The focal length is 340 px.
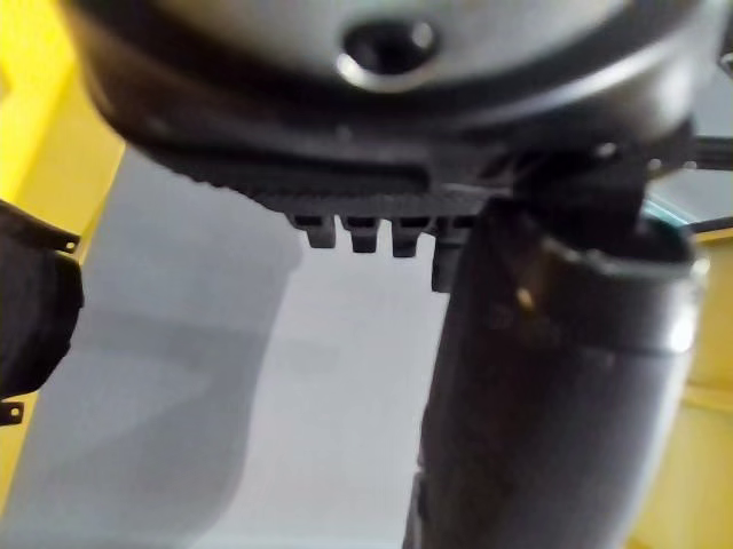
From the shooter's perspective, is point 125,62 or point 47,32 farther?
point 47,32

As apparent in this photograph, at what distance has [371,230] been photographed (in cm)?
11.6

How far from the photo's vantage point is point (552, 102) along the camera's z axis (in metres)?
0.044

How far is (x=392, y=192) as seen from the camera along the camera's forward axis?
0.060 metres

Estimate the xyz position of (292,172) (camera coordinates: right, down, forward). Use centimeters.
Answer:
(-1.4, -1.9, 5.4)

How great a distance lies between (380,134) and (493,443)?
49mm

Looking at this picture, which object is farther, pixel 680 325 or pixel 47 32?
pixel 47 32

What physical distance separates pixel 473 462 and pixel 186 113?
0.067 metres

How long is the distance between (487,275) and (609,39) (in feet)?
0.103

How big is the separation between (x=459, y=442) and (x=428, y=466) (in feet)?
0.041

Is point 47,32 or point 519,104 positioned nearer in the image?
point 519,104

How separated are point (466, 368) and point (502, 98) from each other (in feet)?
0.130

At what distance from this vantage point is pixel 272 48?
0.041 metres

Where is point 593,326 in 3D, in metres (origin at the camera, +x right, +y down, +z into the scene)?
(0.028, 0.004, 0.045)

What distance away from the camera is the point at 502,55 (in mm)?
41

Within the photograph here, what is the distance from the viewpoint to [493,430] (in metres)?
0.053

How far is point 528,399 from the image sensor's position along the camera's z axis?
49 millimetres

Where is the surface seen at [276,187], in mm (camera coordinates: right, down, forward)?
(-18, -19, 59)

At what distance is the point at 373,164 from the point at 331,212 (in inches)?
1.39

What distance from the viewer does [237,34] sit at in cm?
4.0

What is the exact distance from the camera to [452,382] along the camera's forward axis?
59 mm
